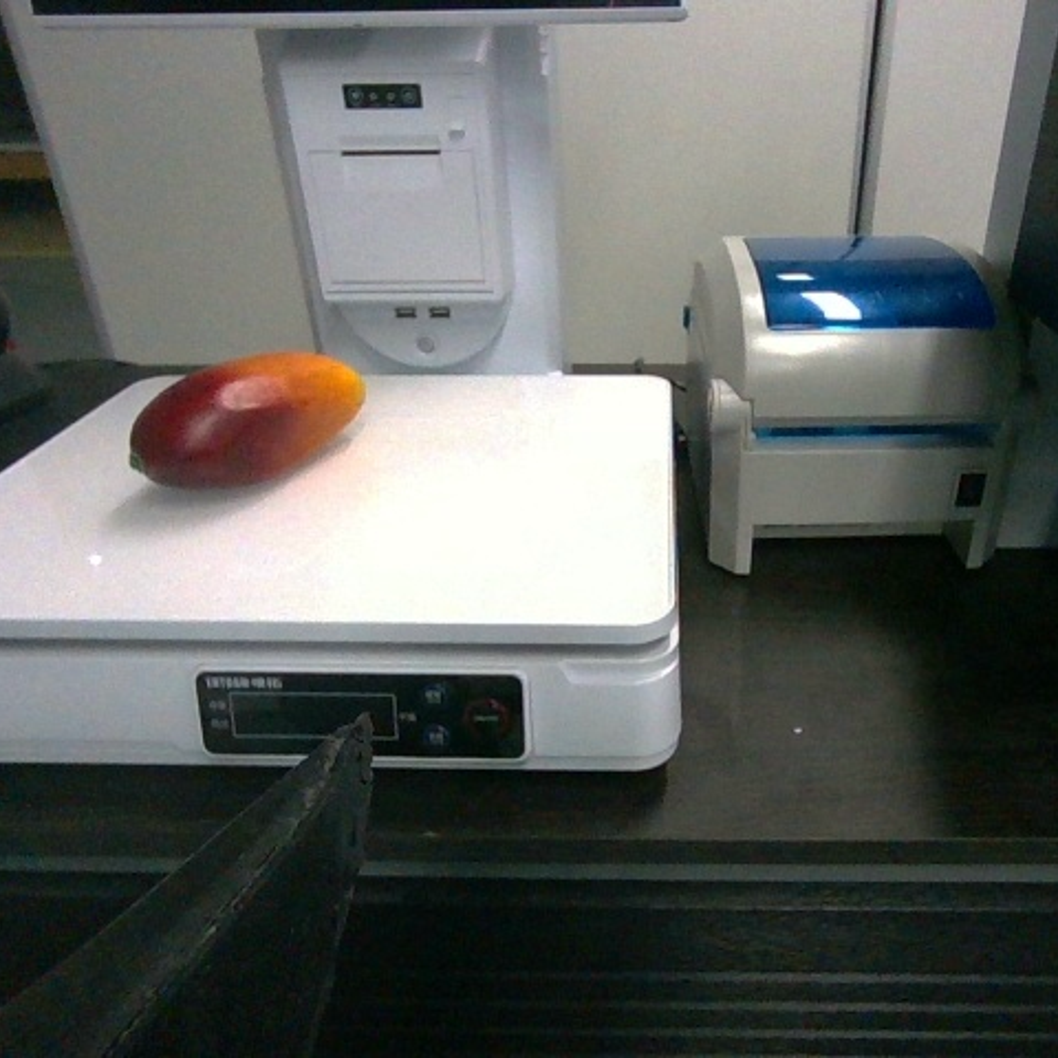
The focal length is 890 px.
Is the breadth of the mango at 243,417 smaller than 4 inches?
yes
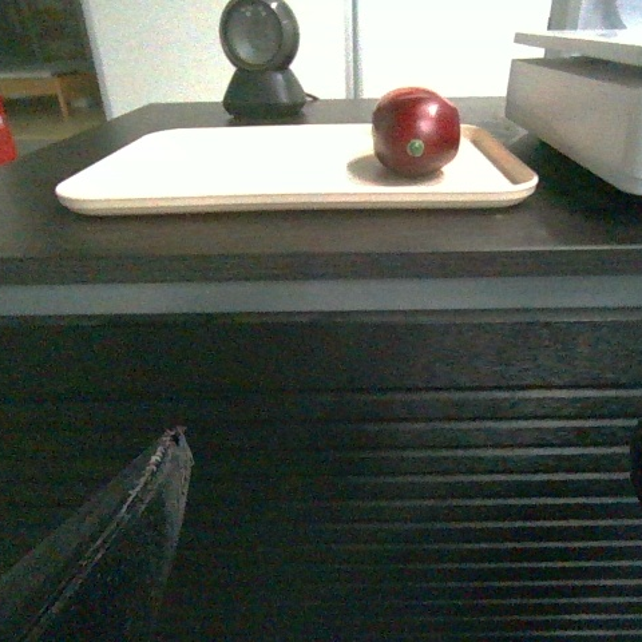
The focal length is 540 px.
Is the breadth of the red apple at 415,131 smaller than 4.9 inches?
yes
